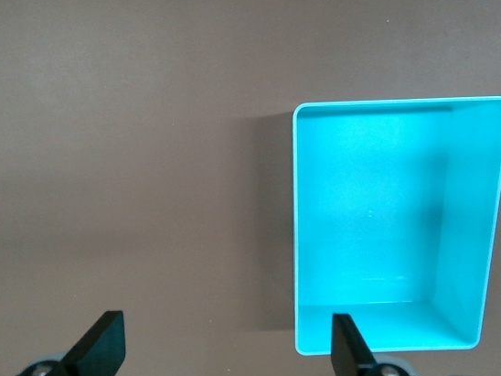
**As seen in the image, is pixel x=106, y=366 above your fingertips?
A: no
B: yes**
A

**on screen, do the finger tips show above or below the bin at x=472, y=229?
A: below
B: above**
A

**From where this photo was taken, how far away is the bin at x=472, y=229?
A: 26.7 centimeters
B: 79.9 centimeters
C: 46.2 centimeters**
C

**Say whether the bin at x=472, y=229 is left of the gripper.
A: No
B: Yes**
A

